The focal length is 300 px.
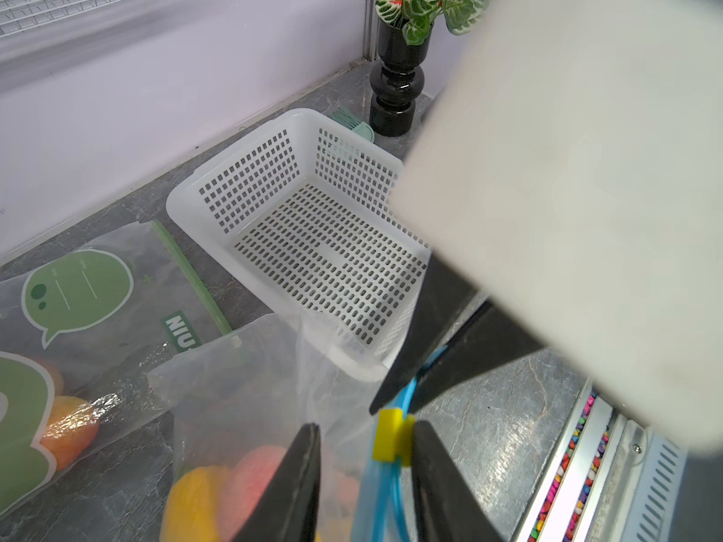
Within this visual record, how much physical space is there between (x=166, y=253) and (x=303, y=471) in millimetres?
444

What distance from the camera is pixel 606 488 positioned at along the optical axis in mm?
358

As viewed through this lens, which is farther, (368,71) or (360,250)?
(368,71)

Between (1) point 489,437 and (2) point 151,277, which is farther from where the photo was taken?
(2) point 151,277

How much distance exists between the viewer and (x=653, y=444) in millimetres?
383

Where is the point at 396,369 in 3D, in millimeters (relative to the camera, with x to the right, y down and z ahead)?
(12, 32, 106)

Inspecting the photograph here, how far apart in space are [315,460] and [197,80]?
0.628 m

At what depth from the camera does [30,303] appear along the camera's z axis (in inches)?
13.68

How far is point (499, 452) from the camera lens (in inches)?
14.42

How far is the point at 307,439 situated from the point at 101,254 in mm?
463

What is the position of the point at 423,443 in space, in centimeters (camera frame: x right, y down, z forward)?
(1.7, 4.4, 8.4)

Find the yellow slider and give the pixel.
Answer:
[387,438]

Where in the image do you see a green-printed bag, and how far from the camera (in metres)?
[77,290], 0.365 metres

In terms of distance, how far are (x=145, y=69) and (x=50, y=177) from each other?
20.8 cm

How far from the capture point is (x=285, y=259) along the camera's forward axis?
469 mm

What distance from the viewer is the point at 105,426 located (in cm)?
32.7

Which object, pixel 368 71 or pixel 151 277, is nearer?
pixel 151 277

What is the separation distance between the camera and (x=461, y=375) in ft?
0.320

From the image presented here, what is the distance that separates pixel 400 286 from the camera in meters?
0.457
